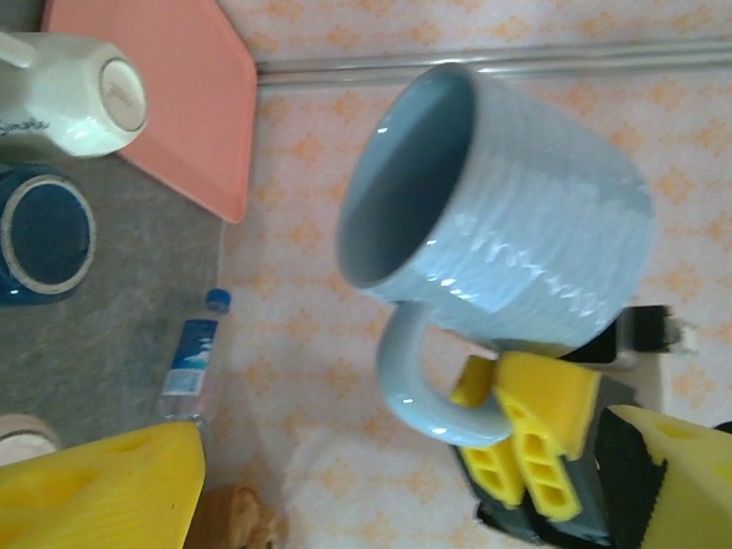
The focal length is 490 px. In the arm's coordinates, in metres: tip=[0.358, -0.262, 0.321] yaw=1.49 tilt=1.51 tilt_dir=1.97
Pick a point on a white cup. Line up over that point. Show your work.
White cup: at (75, 90)
Spot straight below the gripper: left of the picture
Error right in the picture ~ 0.166 m
Error up in the picture ~ 0.137 m
Picture right, in the arm's axes = (cos(yaw), sin(yaw)) = (cos(1.49), sin(1.49)) = (0.081, 0.997)
Picture up, in the arm's axes = (-sin(yaw), cos(yaw)) = (-0.997, 0.081)
Move = error right * picture right + error up * picture up = 0.166 * (0.081, 0.997) + 0.137 * (-0.997, 0.081) = (-0.123, 0.177) m
New position = tip + move = (0.358, -0.262) + (-0.123, 0.177) = (0.235, -0.085) m
Length of the move = sqrt((-0.123)**2 + 0.177**2) = 0.216 m
Lined up already (within 0.02 m)? 0.216 >= 0.02, so no
